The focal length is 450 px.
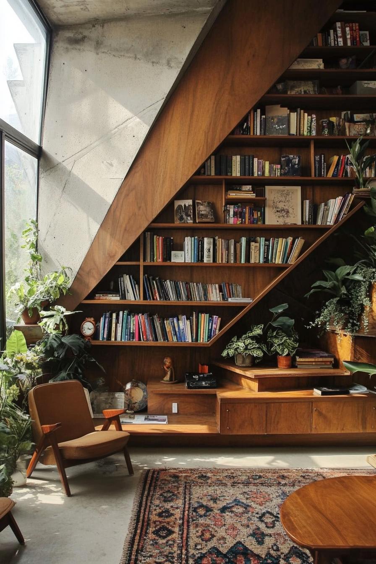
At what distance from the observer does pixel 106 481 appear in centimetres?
345

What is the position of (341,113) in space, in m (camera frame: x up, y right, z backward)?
(1.71, 1.56, -4.59)

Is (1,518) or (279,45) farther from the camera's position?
(279,45)

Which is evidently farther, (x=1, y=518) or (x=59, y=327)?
(x=59, y=327)

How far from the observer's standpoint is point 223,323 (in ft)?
15.3

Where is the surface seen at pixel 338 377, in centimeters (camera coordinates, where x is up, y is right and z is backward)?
(-89, 141, -423)

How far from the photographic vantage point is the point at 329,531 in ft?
6.72

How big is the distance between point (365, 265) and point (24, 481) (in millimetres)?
3423

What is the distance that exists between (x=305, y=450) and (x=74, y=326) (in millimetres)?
2494

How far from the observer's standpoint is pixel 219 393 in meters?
4.09

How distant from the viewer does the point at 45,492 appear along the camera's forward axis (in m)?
3.29

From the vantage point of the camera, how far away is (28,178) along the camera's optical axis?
14.0ft

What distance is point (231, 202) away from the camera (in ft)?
15.0

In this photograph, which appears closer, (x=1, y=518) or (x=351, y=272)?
(x=1, y=518)

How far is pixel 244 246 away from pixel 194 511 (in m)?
2.42

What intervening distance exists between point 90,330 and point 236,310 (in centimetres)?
150

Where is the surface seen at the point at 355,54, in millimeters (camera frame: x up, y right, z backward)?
(2224, 1637, -4430)

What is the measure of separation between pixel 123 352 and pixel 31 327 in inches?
39.3

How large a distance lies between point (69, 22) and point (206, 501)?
14.4 ft

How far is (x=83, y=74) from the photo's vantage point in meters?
4.44

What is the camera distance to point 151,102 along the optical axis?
4363 millimetres
